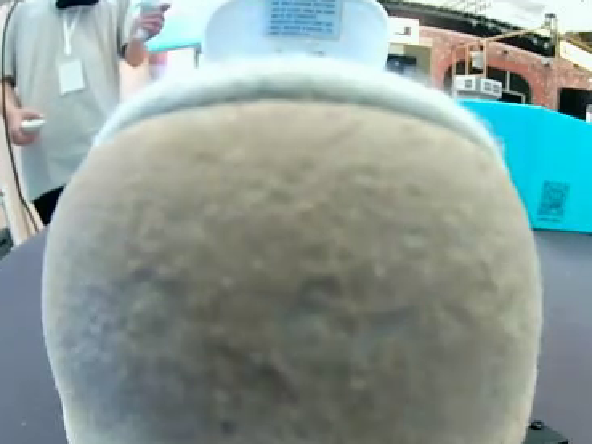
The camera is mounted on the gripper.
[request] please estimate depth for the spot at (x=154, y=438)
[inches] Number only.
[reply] 1.4
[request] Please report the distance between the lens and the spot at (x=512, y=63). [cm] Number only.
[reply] 449.7
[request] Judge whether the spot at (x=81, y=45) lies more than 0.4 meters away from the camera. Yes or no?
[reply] yes
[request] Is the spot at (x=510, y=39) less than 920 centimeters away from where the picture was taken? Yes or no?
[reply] yes
